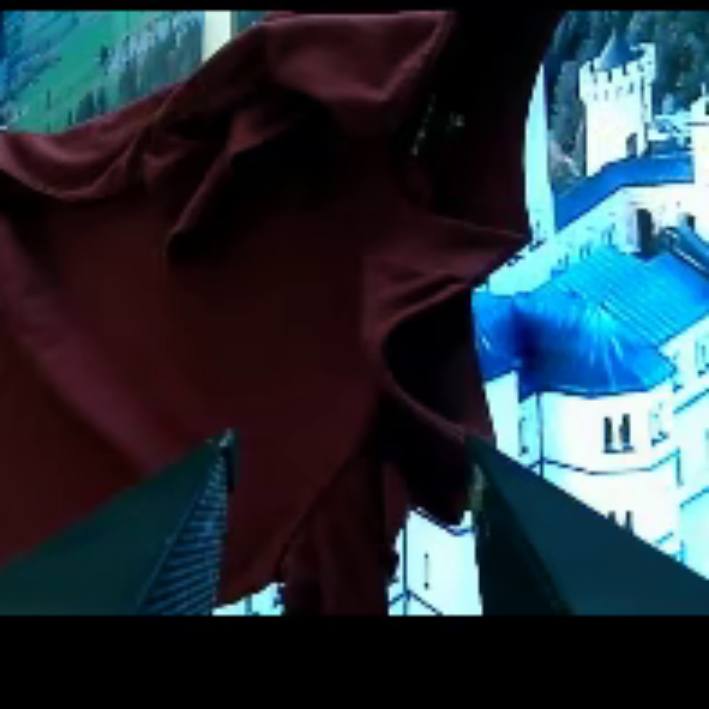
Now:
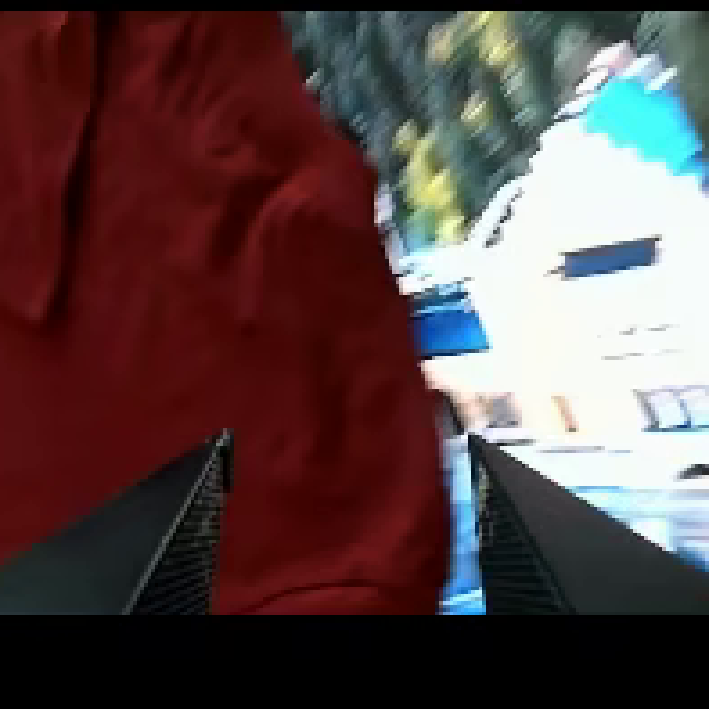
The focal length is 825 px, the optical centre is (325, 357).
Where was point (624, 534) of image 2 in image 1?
on the gripper
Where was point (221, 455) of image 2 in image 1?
on the gripper
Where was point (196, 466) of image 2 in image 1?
on the gripper
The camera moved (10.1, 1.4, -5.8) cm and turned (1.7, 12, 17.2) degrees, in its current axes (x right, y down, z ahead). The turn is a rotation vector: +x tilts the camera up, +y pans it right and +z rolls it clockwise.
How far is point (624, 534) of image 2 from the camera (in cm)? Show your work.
Match in image 1: it moves with the camera, so can't triangulate
Estimated depth ≈ 12.1 cm
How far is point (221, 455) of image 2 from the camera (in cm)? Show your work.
Match in image 1: it moves with the camera, so can't triangulate
Estimated depth ≈ 15.4 cm
